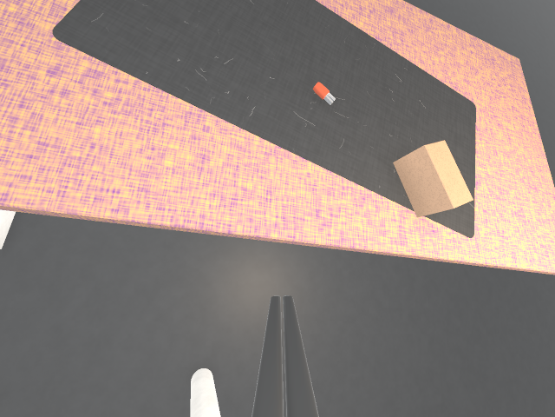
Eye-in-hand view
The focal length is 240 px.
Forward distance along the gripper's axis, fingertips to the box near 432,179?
The gripper's remaining advance to be level with the box near 432,179 is 0.254 m.

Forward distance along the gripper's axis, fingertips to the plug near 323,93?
The gripper's remaining advance to be level with the plug near 323,93 is 0.354 m.

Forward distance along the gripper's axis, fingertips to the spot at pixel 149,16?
The gripper's remaining advance to be level with the spot at pixel 149,16 is 0.356 m.

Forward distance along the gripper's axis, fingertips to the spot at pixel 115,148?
The gripper's remaining advance to be level with the spot at pixel 115,148 is 0.202 m.

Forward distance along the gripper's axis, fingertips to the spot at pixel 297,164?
The gripper's remaining advance to be level with the spot at pixel 297,164 is 0.260 m.

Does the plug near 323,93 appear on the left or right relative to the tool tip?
To grasp the plug near 323,93, the jaws have to slide right.

